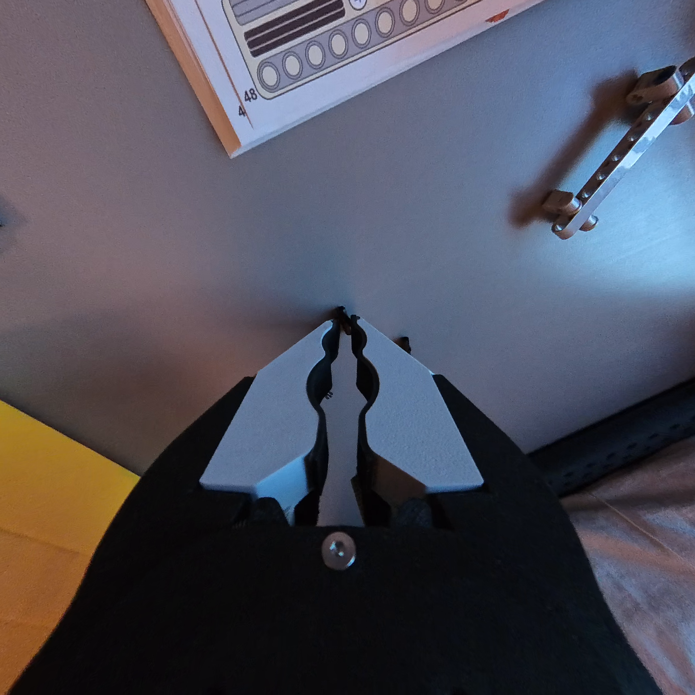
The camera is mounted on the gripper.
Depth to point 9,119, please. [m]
0.088 m

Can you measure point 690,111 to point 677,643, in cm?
33.3 cm

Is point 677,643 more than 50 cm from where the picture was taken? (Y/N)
N

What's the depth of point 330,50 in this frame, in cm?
9.5 cm

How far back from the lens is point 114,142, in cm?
9.6 cm

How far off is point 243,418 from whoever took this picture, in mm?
81 mm

